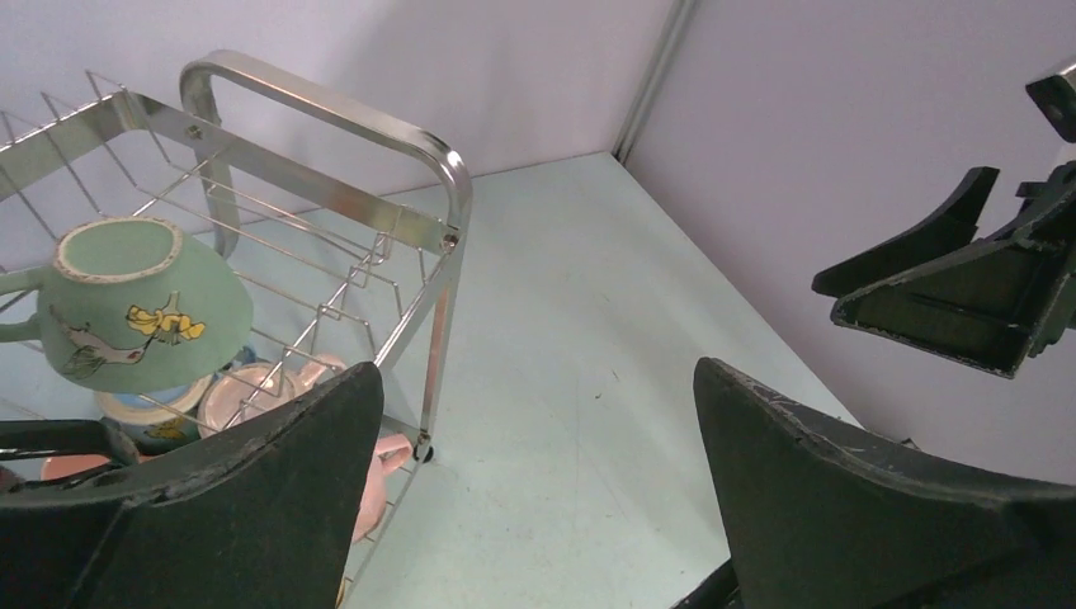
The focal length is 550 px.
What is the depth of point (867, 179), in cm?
77.0
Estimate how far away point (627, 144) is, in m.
1.118
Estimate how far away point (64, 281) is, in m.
0.237
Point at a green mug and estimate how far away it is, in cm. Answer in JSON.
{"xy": [140, 322], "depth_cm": 24.9}
